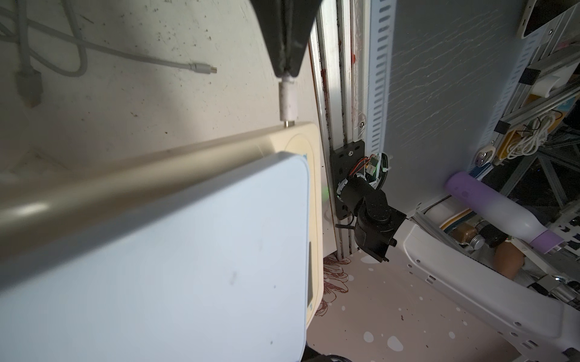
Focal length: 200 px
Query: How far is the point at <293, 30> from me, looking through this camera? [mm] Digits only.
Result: 67
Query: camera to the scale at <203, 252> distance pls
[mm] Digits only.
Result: 48
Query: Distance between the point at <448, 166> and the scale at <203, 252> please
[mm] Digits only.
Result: 713
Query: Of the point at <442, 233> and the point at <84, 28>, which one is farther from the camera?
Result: point at <442, 233>
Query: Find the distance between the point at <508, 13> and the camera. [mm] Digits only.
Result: 350
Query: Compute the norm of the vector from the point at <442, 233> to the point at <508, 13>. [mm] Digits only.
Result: 501
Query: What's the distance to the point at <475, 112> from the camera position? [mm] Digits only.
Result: 478
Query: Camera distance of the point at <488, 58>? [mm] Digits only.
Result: 395
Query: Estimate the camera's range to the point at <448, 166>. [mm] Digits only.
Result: 577
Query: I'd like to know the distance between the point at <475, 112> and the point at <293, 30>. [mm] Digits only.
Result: 610
